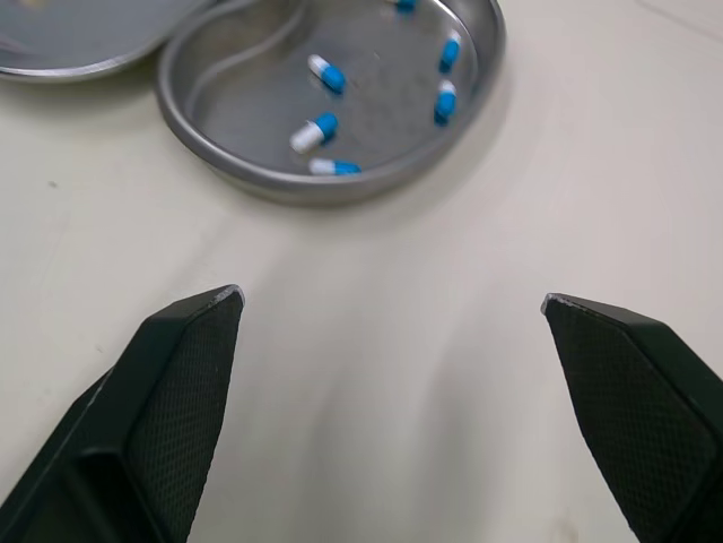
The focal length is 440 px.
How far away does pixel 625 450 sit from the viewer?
0.072 metres

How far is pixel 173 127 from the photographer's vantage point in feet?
0.507

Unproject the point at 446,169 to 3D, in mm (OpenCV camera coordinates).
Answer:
(37, -46, 194)

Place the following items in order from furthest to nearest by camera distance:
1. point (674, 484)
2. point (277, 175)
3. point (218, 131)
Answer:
point (218, 131) → point (277, 175) → point (674, 484)

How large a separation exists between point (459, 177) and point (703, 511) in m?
0.154

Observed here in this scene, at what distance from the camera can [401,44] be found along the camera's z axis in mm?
225

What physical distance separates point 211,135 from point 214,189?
0.026 metres

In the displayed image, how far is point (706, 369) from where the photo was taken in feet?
0.214

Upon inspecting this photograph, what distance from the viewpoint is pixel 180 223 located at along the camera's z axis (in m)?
0.164

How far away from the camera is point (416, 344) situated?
15.6cm

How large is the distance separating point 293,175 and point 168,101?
0.173 feet

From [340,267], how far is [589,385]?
3.92 inches

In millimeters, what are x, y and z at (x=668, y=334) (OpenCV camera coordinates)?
(51, 10, 72)

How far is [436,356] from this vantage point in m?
0.155

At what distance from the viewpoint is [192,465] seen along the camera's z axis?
0.232 feet

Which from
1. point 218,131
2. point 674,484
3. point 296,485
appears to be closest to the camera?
point 674,484

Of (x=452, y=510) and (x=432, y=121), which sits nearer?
(x=452, y=510)

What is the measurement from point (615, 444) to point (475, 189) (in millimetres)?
133

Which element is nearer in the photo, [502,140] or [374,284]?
[374,284]

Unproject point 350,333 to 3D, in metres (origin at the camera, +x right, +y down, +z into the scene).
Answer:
(-0.004, 0.021, 0.155)

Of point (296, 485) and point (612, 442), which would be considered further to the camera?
point (296, 485)

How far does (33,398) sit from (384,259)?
122mm

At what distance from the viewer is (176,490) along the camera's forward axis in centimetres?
6.5
